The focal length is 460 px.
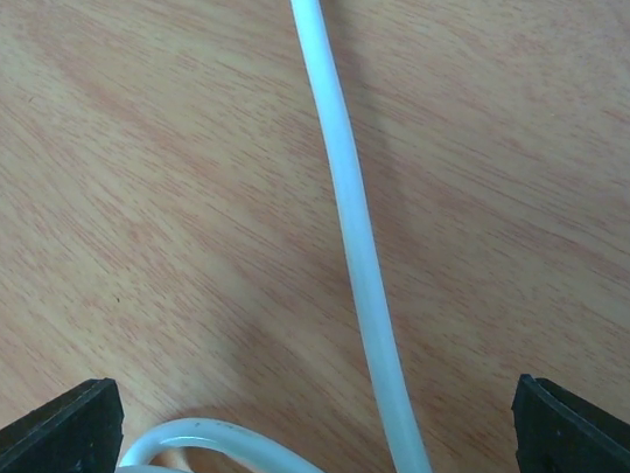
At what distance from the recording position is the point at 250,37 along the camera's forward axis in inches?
5.12

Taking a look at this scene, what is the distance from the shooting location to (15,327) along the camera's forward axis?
0.13 metres

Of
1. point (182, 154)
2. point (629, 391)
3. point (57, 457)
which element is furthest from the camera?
point (182, 154)

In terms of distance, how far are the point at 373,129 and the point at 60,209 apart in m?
0.10

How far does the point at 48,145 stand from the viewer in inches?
5.53

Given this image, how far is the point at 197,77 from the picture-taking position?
13.2 centimetres

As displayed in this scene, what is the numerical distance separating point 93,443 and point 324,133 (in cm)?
8.2

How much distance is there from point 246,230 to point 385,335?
0.05 m

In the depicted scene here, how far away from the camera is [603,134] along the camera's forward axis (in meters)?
0.11

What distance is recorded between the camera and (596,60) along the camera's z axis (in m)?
0.11

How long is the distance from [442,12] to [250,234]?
0.251ft

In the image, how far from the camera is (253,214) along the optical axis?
0.12 meters

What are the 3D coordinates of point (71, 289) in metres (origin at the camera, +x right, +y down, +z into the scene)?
(-0.070, 0.015, 0.132)

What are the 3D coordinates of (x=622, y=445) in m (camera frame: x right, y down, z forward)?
(0.042, 0.029, 0.063)

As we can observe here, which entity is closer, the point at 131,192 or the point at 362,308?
the point at 362,308

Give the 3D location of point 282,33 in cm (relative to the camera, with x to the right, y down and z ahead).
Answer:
(-0.9, -5.7, 12.8)

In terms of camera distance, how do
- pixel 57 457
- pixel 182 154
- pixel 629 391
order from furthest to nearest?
1. pixel 182 154
2. pixel 629 391
3. pixel 57 457

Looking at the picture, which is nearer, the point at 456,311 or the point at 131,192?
the point at 456,311

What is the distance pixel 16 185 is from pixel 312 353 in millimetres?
106

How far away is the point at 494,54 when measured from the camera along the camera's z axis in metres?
0.11

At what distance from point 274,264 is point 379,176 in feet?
0.12

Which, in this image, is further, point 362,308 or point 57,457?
point 362,308

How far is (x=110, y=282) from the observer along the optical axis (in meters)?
0.13
